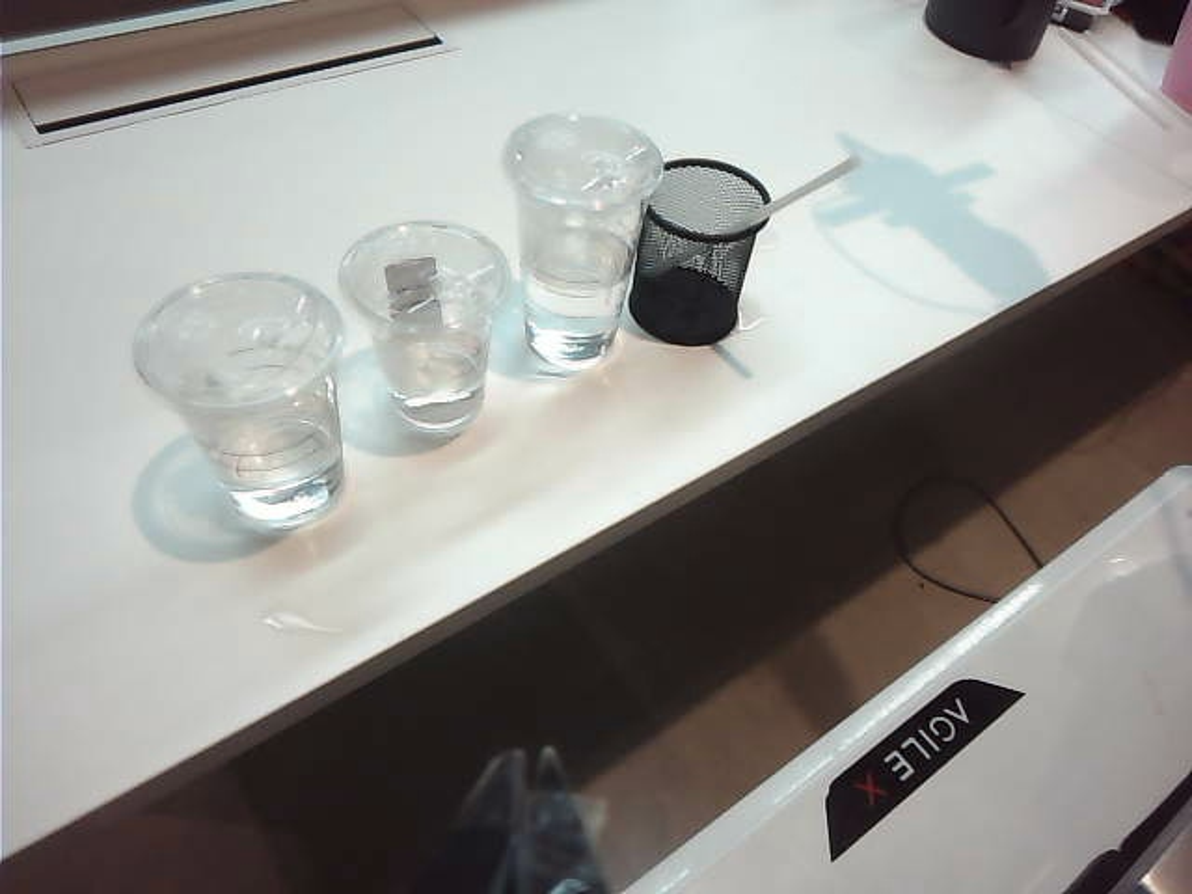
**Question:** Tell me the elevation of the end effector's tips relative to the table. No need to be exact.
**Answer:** 333 millimeters

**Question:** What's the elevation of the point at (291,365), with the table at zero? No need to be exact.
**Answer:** 118 millimeters

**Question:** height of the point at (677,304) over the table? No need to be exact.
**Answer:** 33 millimeters

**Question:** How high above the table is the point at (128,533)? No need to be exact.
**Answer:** 0 millimeters

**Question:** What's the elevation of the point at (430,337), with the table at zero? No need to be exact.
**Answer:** 92 millimeters

